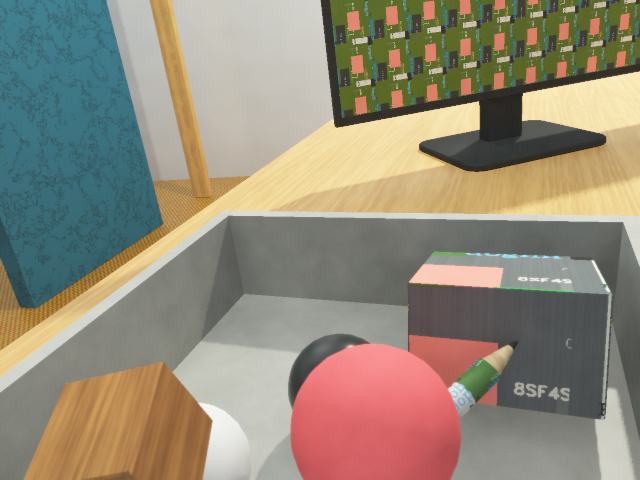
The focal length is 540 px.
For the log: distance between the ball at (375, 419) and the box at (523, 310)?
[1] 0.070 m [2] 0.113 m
2

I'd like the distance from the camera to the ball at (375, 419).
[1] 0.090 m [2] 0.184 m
2

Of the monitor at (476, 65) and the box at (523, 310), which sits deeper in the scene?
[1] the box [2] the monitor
2

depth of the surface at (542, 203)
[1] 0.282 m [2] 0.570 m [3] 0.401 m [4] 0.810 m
2

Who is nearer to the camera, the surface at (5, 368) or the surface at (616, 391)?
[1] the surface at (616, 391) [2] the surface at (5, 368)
1

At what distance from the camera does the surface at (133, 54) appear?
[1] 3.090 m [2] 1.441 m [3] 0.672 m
1

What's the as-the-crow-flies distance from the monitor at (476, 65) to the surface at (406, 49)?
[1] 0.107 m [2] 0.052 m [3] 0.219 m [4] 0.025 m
1

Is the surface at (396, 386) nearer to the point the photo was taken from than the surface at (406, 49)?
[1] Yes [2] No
1

